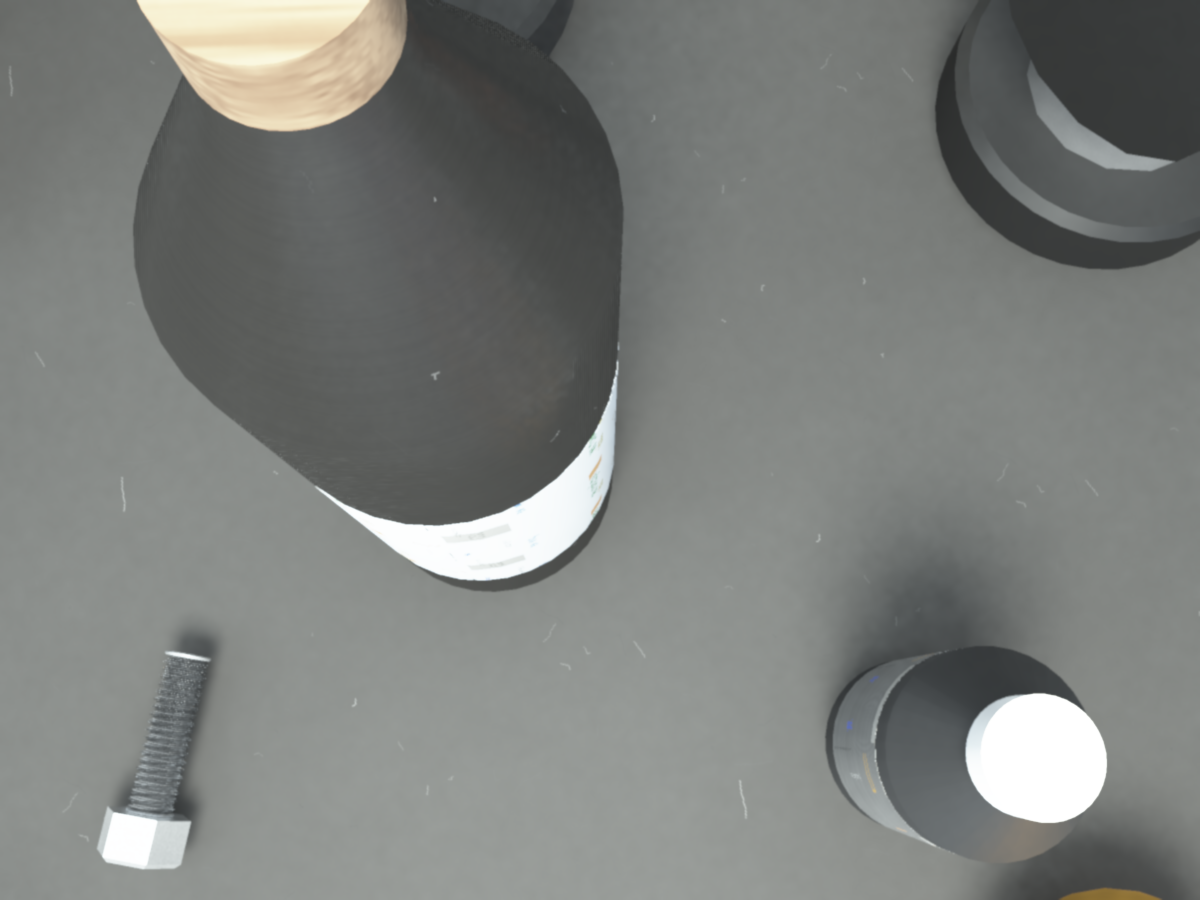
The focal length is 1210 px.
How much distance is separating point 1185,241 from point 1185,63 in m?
0.120

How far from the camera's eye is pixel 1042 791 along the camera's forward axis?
0.292 metres

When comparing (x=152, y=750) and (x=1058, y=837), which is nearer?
(x=1058, y=837)

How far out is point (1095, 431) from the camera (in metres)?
0.448

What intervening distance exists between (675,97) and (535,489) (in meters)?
0.250

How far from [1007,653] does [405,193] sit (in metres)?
0.236

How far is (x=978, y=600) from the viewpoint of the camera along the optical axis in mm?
435

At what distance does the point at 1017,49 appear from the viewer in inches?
17.41

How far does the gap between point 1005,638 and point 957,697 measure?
0.121 metres

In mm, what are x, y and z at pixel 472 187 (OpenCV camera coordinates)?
(-19, -39, 178)

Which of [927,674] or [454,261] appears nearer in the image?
[454,261]

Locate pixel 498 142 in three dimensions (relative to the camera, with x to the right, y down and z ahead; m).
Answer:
(-0.015, -0.046, 0.182)

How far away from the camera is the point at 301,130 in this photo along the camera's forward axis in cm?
15.4

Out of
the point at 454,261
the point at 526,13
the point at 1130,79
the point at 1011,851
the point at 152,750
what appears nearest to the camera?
the point at 454,261

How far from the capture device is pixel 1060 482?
0.444 metres

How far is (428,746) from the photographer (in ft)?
1.392

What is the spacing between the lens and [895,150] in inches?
18.57
